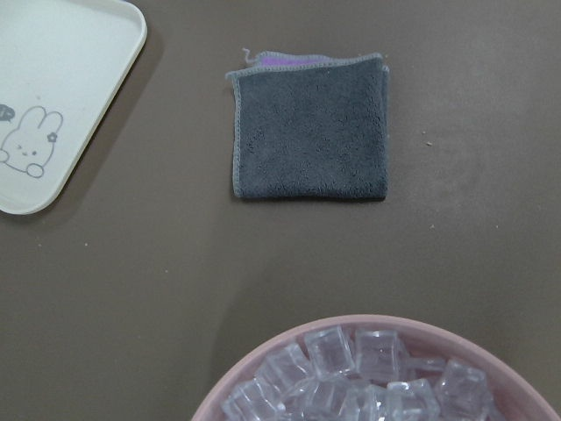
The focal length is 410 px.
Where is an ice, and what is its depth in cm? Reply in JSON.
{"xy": [328, 346], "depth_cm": 22.4}
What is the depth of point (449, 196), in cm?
31.4
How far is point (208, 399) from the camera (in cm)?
22.3
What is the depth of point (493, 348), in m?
0.282
